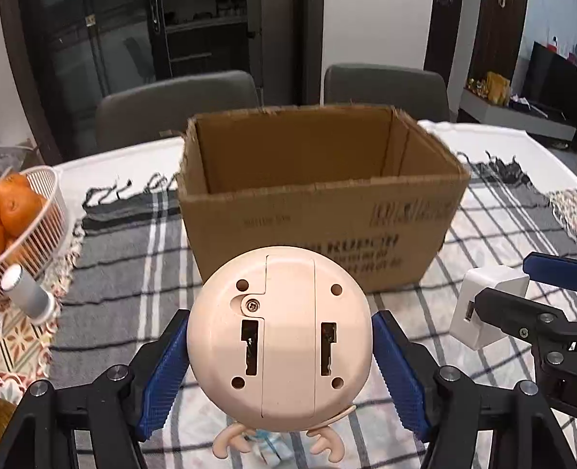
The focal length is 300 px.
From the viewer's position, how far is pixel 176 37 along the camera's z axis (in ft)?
8.020

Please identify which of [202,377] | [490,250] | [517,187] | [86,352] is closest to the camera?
[202,377]

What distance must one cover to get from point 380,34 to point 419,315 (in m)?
1.408

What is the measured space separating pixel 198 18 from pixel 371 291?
3.497m

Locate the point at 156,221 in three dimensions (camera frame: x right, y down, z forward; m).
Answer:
(-0.185, -0.018, 0.386)

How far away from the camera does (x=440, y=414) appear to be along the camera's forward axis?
0.201ft

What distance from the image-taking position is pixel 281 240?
0.224 metres

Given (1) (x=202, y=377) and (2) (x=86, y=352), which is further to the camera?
(2) (x=86, y=352)

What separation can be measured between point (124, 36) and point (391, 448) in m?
1.637

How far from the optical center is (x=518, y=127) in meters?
2.069

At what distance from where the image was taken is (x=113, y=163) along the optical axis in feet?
1.669

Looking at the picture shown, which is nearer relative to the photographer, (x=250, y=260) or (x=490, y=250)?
(x=250, y=260)

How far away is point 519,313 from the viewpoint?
101mm

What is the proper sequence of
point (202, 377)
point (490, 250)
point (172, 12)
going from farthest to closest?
point (172, 12) → point (490, 250) → point (202, 377)

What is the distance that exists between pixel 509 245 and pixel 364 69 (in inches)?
20.38

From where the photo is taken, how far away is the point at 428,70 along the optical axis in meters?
2.652

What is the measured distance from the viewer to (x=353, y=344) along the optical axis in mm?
96

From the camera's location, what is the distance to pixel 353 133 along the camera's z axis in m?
0.324

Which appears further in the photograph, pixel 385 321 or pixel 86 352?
pixel 86 352

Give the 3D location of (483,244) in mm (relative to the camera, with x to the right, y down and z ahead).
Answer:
(280, 13, 360)

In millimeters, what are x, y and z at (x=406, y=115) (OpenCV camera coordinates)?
(132, -133, 295)

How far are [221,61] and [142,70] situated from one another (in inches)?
74.75

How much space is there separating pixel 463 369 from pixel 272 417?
10.01 inches
